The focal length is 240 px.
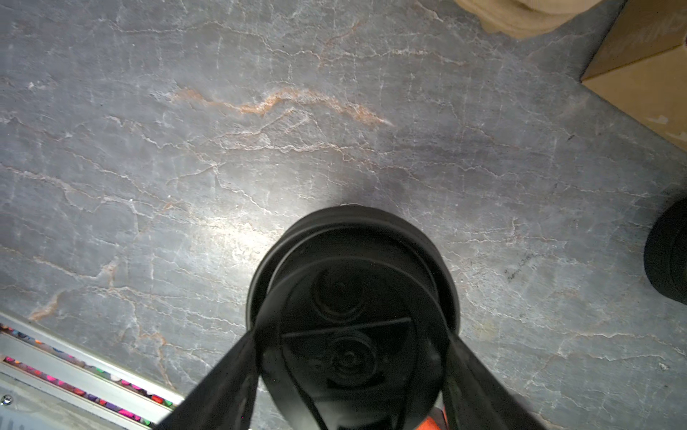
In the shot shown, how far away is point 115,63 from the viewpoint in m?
0.191

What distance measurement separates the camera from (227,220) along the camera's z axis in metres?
0.208

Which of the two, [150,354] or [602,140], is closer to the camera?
[602,140]

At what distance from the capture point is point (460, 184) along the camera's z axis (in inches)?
7.83

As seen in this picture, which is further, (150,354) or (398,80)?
(150,354)

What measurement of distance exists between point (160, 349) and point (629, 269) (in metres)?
0.428

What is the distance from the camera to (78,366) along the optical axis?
23.5cm

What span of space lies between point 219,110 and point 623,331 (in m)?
0.394

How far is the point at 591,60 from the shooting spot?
0.181 m

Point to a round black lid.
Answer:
[349, 242]

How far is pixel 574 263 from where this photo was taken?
0.679 feet

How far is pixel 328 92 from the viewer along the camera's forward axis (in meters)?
0.190

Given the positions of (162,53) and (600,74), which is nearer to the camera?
(600,74)

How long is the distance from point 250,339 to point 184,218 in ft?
0.545

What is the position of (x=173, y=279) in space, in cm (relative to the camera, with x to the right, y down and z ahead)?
(-15.7, 6.1, 21.7)

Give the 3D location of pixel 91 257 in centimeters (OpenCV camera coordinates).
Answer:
(-23.0, 4.3, 21.6)

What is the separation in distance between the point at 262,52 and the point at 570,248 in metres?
0.295

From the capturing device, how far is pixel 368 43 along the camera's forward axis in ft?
0.604
